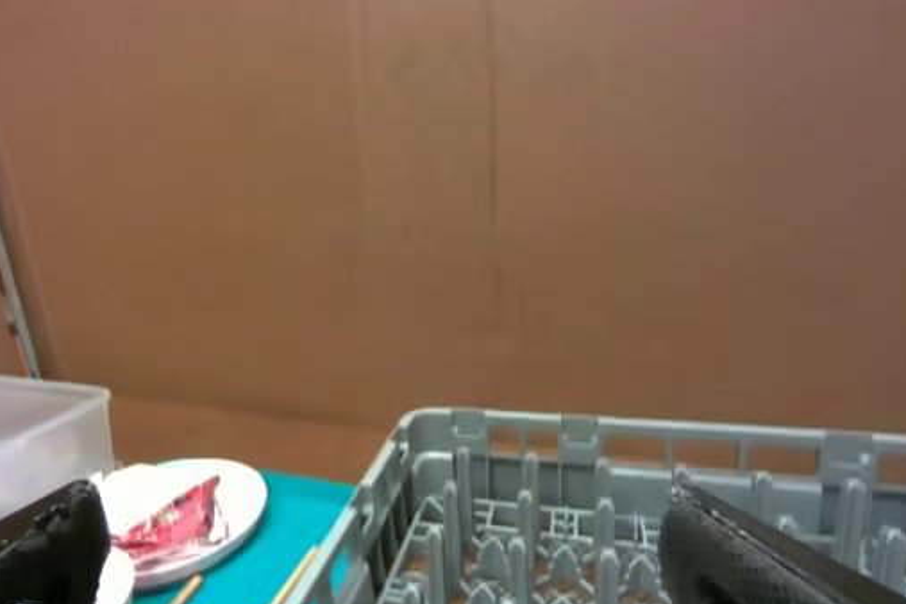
> Checking alignment with the dish rack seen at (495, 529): does the arm go left or right?
right
> Which way, up or down in the wrist camera picture, should the jaws move so they point straight at the dish rack?
down
> how much further forward from the jaw tips to the dish rack
approx. 28.5 cm
